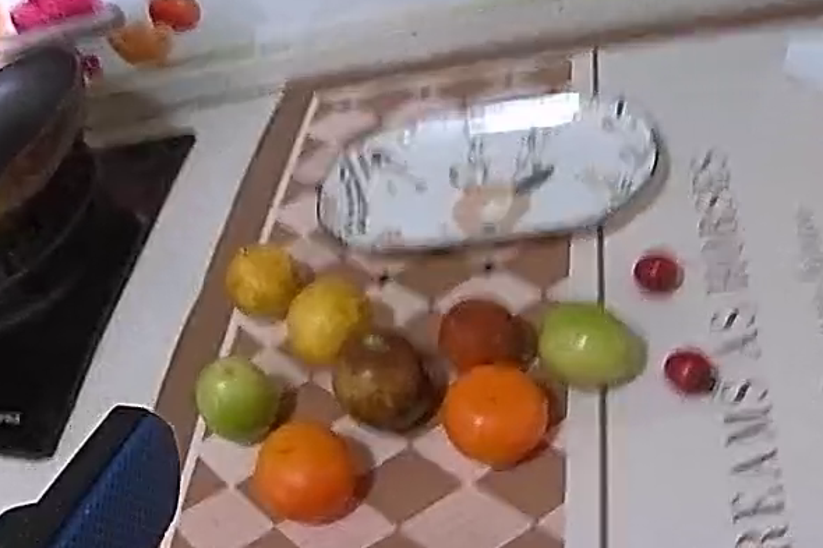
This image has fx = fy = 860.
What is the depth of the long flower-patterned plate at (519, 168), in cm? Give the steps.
True span: about 28.1 cm
Edges: (320, 193), (659, 150)
Span in the image = sqrt((659 - 320)^2 + (193 - 150)^2) = 342 px
Distance = focal length * true span / span in the image = 860 * 28.1 / 342 = 70.7 cm
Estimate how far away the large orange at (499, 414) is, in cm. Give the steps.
True span: about 6.4 cm
Edges: (444, 401), (548, 427)
Span in the image = sqrt((548 - 444)^2 + (427 - 401)^2) = 107 px
Distance = focal length * true span / span in the image = 860 * 6.4 / 107 = 51.4 cm
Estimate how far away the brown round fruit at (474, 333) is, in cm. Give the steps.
True span: about 5.6 cm
Edges: (439, 337), (528, 328)
Span in the image = sqrt((528 - 439)^2 + (337 - 328)^2) = 89 px
Distance = focal length * true span / span in the image = 860 * 5.6 / 89 = 54.1 cm
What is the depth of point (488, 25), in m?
0.853
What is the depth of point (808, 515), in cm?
43.4
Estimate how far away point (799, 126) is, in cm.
68.1
